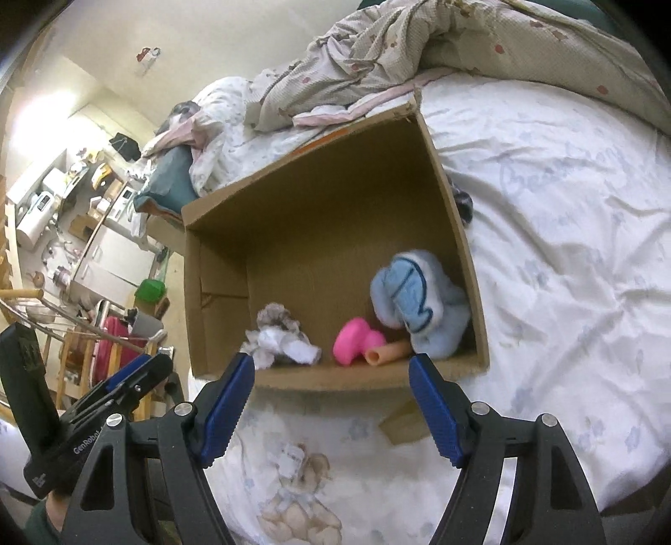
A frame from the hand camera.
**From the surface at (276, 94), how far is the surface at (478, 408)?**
about 82.5 cm

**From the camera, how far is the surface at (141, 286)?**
about 170.9 cm

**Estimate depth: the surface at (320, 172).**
about 22.0 cm

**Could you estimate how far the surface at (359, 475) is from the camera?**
about 20.2 cm

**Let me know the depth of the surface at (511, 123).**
about 25.9 cm

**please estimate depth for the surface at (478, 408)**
about 7.1 cm

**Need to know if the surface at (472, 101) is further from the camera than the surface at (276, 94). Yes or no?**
no

